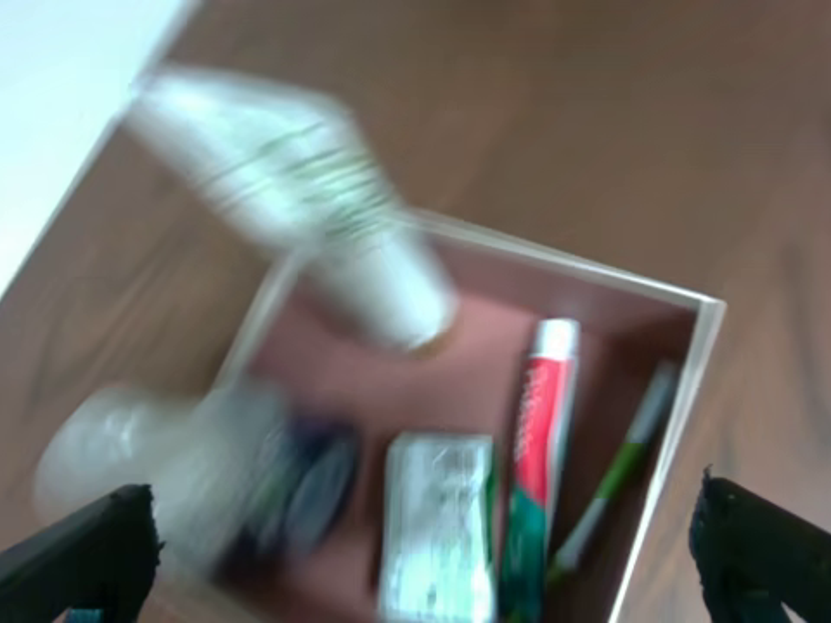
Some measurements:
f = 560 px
Assuming grippers parked at each side edge of the image and the closer one picks things up, will the left gripper pick up the toothpaste tube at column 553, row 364? no
To nudge the toothpaste tube with the gripper, which way should the gripper head, right or left, from the camera's view? right
